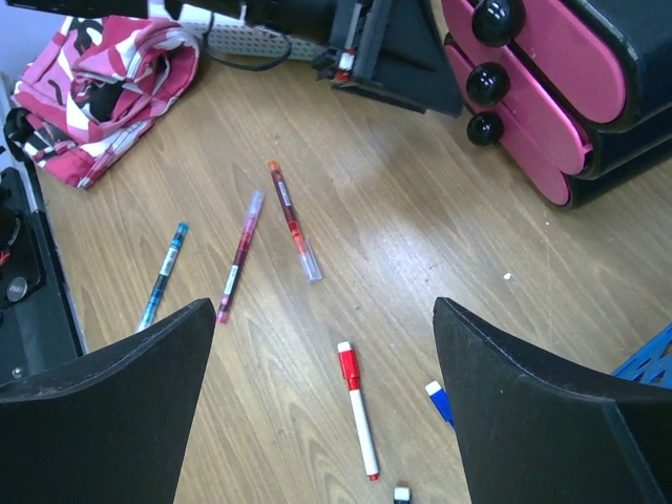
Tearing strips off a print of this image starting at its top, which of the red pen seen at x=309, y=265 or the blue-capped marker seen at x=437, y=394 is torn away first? the red pen
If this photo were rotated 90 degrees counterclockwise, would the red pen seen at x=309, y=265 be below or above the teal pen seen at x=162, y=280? above
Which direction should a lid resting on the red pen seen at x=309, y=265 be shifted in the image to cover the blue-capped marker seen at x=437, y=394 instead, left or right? right
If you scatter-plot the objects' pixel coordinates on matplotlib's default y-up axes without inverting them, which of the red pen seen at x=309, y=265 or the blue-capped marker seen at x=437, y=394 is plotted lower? the red pen
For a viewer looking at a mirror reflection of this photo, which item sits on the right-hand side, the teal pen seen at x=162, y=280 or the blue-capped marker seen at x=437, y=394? the teal pen
